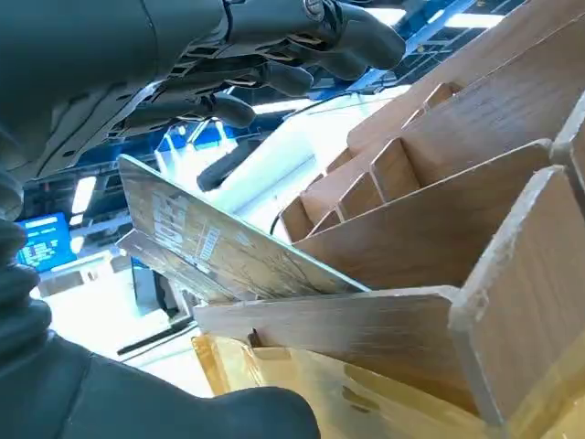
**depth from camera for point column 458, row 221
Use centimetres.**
around 9.0 centimetres

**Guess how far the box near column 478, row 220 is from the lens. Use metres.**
around 0.086 metres

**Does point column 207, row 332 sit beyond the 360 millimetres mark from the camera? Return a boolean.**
false

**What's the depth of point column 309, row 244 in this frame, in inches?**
around 5.6 inches

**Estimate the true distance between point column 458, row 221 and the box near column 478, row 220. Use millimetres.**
around 5 millimetres

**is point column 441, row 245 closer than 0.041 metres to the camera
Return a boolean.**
false

